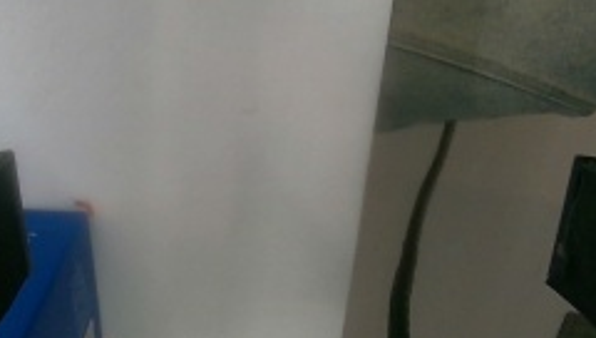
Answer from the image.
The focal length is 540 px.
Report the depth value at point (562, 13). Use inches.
I'd estimate 14.0 in.

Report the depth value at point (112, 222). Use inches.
I'd estimate 10.9 in.

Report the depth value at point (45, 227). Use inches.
I'd estimate 10.1 in.

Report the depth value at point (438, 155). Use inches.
I'd estimate 39.8 in.

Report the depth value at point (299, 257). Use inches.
I'd estimate 11.7 in.

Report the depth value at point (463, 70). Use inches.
I'd estimate 14.6 in.

